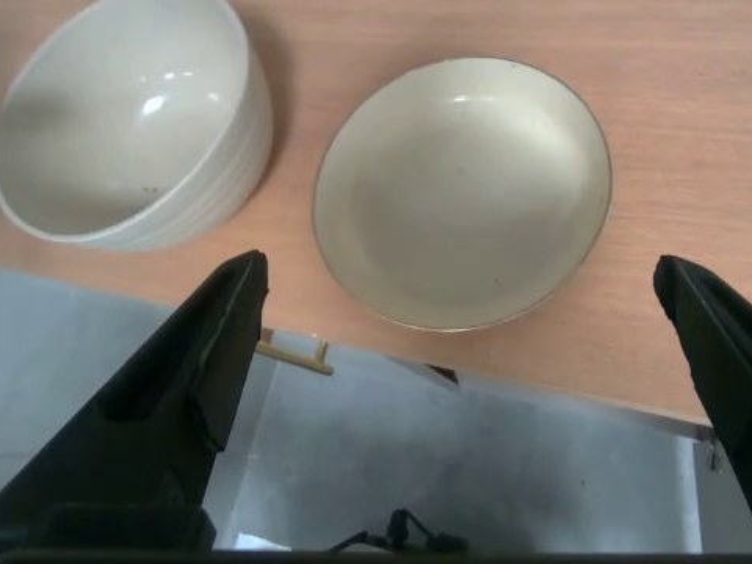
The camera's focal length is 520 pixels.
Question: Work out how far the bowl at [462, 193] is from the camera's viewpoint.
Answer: 29.4 cm

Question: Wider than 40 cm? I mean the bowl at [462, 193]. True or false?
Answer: False

